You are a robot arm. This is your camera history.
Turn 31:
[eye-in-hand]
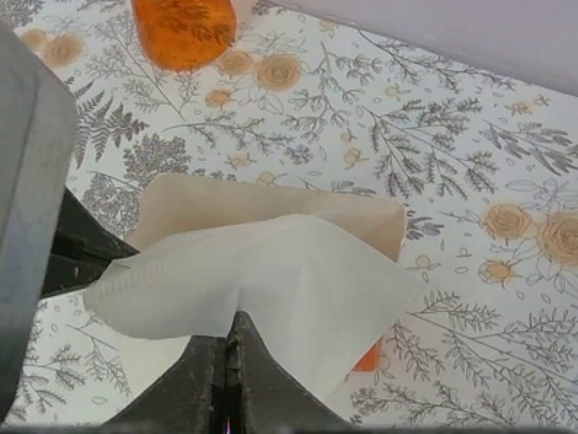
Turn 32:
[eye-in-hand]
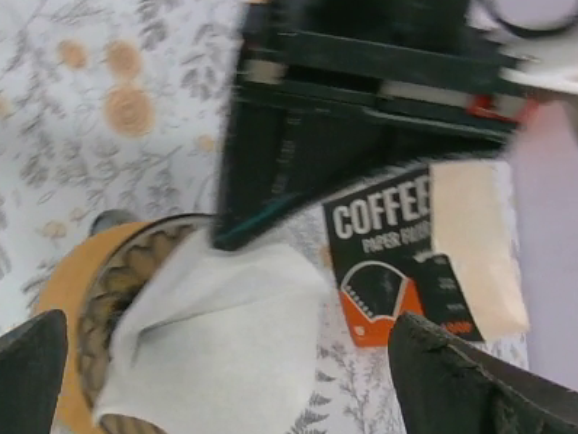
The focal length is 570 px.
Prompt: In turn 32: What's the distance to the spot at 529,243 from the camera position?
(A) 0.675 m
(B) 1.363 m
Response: A

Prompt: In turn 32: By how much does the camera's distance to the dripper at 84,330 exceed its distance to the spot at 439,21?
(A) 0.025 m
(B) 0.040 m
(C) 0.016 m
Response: B

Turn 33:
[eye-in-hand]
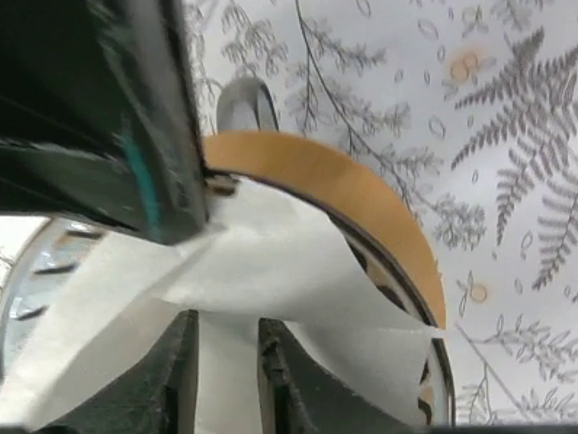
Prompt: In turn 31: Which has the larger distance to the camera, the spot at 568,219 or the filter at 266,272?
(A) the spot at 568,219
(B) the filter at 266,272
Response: A

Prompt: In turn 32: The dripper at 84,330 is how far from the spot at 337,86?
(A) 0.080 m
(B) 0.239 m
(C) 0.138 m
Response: C

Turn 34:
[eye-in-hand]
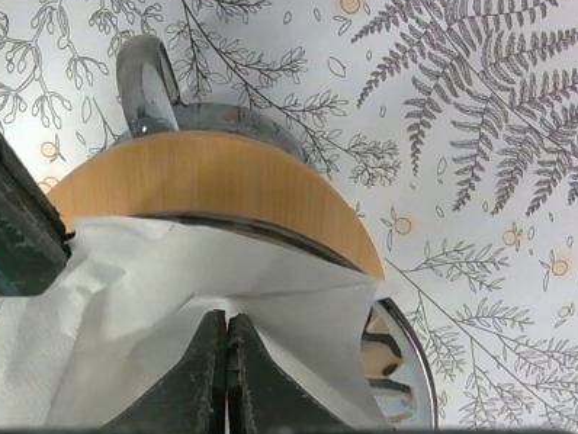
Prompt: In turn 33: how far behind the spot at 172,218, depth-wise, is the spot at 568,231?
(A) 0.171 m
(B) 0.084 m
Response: A

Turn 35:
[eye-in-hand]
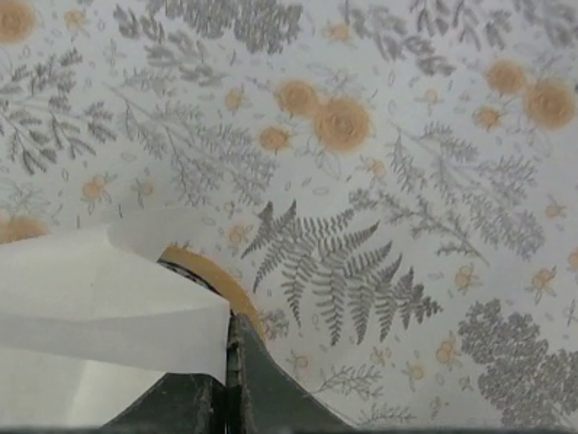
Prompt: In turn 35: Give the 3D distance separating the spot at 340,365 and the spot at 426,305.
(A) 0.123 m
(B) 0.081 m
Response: B

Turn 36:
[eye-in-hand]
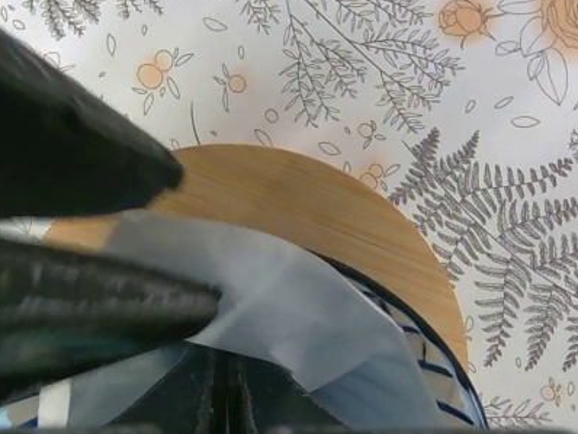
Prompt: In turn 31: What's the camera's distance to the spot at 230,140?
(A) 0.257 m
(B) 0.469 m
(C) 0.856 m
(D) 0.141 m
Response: B

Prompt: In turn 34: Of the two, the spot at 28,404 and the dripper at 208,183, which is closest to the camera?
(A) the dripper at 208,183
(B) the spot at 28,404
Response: B

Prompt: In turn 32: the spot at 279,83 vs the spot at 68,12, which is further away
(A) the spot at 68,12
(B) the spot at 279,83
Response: A

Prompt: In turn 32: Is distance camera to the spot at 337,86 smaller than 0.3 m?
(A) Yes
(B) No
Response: A

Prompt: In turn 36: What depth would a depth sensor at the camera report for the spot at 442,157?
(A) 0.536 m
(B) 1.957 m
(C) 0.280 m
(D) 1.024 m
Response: C

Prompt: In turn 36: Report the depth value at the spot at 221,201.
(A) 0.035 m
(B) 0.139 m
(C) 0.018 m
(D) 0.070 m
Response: B

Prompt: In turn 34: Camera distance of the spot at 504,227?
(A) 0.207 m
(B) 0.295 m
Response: B

